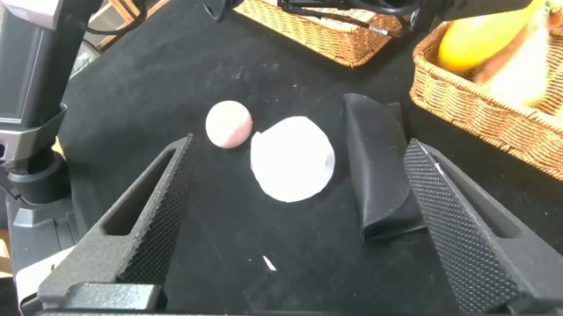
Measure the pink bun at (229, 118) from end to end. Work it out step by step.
Actual size ≈ 6.7 cm
Opposite edges: (229, 101), (229, 147)
Size in the image = 147 - 101 = 46 px
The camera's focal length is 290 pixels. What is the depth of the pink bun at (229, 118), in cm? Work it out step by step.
Distance = focal length × actual size / size in the image = 290 × 6.7 / 46 = 42.2 cm
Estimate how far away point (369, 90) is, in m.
0.396
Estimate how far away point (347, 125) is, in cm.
35.2
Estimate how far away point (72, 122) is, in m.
0.596
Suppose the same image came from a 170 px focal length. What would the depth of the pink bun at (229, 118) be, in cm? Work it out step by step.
Distance = focal length × actual size / size in the image = 170 × 6.7 / 46 = 24.8 cm
